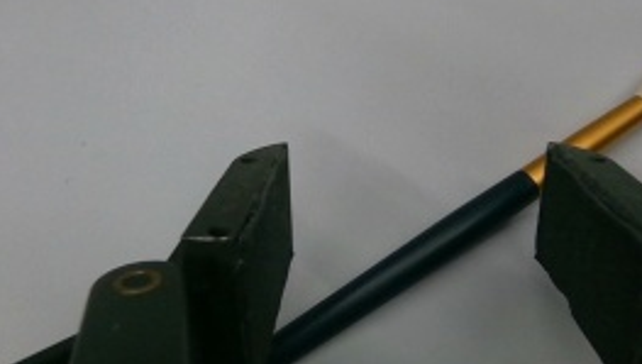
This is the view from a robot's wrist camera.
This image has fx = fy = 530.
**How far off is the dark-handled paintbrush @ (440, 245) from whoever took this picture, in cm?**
Roughly 10.8 centimetres from the viewpoint.

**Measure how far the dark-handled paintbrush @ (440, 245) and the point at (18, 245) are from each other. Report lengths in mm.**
I'd say 91 millimetres.

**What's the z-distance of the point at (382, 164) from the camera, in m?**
Close to 0.121 metres.

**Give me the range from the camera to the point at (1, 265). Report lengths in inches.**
Maybe 4.7 inches.

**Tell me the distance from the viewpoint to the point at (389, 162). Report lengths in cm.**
It's 12.1 centimetres away.

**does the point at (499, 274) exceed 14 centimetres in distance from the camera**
No

